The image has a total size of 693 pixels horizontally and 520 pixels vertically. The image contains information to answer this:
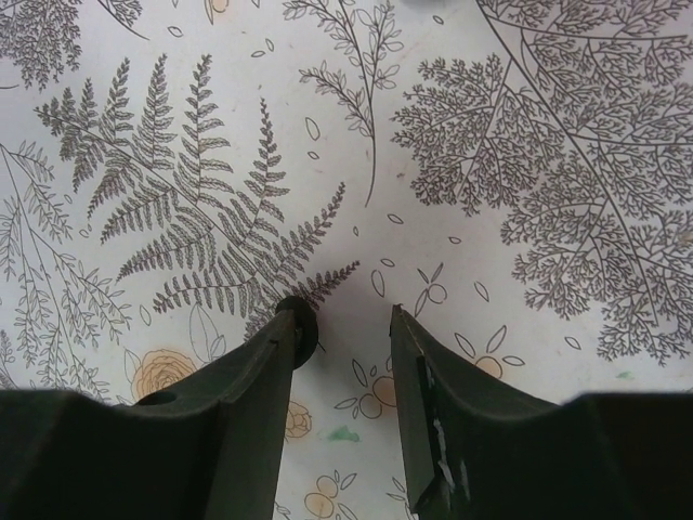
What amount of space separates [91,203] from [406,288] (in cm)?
14.1

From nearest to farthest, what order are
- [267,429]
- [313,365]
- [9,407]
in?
1. [9,407]
2. [267,429]
3. [313,365]

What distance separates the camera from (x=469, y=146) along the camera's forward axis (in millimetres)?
137

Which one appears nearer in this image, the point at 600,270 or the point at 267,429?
the point at 267,429

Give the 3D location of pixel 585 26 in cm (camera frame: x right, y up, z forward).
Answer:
(7.0, 7.0, 12.3)

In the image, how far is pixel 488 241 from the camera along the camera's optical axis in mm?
140

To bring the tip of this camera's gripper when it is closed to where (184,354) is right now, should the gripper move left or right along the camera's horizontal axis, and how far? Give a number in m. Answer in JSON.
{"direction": "left", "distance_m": 0.068}

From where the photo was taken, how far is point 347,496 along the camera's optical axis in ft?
0.557

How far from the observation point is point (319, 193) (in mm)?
154

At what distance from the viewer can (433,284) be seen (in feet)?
0.483

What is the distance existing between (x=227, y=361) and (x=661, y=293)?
12.7 centimetres

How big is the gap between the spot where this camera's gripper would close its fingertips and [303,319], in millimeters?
19

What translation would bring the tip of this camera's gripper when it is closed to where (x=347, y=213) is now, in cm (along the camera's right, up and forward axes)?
(0.1, 3.7, 0.3)

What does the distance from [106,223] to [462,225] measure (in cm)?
14.9

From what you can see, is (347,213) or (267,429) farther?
(347,213)

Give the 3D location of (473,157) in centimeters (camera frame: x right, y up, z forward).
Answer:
(4.1, 3.5, 13.7)

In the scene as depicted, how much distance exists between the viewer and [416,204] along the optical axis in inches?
5.70

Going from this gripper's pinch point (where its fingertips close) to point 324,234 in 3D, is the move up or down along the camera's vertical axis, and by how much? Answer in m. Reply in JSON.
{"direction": "up", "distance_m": 0.030}

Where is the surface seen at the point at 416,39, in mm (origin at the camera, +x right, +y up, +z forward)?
(22, 73, 137)

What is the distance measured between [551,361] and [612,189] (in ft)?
0.189

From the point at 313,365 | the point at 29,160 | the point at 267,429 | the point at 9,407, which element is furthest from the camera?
the point at 29,160

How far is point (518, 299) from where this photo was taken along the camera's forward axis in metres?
0.140

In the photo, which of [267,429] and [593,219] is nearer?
[267,429]

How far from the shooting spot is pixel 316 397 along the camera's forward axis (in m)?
0.167

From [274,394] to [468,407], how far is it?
56 mm

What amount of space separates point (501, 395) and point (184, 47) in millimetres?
163

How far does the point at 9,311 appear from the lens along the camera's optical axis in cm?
20.9
